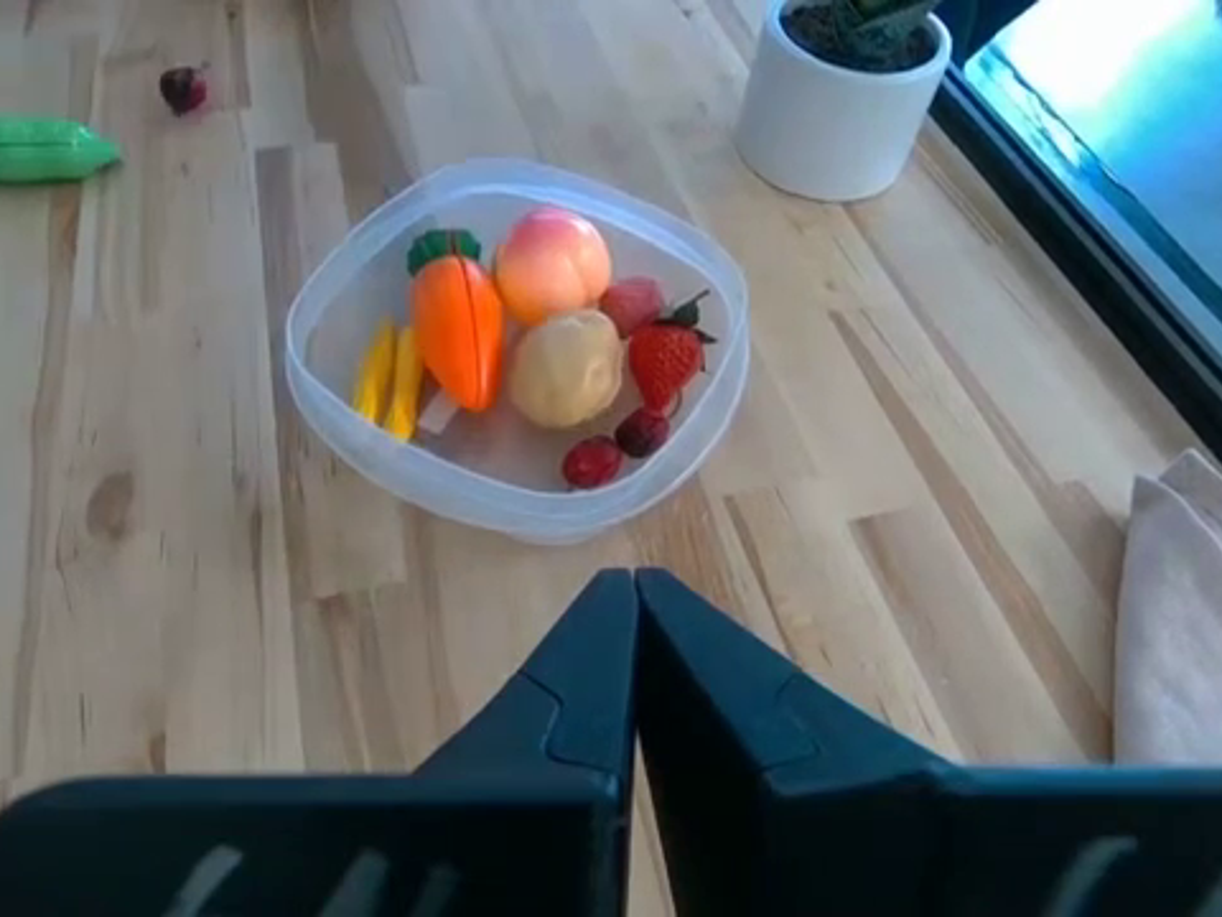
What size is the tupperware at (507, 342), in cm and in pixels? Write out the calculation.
True size ≈ 19.9 cm
Edge pixels: (327, 259), (717, 440)
Apparent size = √((717 - 327)² + (440 - 259)²) = 430 px
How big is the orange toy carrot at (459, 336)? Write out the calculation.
True size ≈ 6.5 cm
Edge pixels: (453, 255), (464, 405)
Apparent size = √((464 - 453)² + (405 - 255)²) = 150 px
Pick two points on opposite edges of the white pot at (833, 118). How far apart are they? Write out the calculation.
True size ≈ 9.9 cm
Edge pixels: (752, 74), (922, 120)
Apparent size = √((922 - 752)² + (120 - 74)²) = 176 px
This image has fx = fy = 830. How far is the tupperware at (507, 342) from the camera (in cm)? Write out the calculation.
Depth = focal length · true size / apparent size = 830 · 19.9 / 430 = 38.4 cm
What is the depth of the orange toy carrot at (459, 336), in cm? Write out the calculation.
Depth = focal length · true size / apparent size = 830 · 6.5 / 150 = 36.0 cm
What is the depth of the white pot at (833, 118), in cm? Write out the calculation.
Depth = focal length · true size / apparent size = 830 · 9.9 / 176 = 46.7 cm
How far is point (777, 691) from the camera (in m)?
0.071
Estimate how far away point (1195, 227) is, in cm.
184.6
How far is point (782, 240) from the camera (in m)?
0.461
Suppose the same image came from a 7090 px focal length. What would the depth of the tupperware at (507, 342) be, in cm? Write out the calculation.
Depth = focal length · true size / apparent size = 7090 · 19.9 / 430 = 328.1 cm
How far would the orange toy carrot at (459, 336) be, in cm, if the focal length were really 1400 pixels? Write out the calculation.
Depth = focal length · true size / apparent size = 1400 · 6.5 / 150 = 60.7 cm
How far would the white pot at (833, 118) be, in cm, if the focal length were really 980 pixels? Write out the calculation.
Depth = focal length · true size / apparent size = 980 · 9.9 / 176 = 55.1 cm
